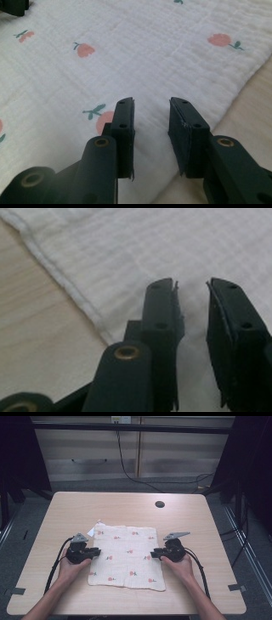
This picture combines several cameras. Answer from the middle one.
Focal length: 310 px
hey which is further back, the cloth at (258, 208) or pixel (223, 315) The cloth at (258, 208) is further.
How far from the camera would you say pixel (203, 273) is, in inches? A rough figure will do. The depth is 5 in.
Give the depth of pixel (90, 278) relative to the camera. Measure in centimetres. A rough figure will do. It's 11 cm away.
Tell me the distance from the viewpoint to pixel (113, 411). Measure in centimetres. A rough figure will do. That's 5 cm.
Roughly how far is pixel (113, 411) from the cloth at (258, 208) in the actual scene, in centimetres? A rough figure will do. Looks like 13 cm.
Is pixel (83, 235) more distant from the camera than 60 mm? yes
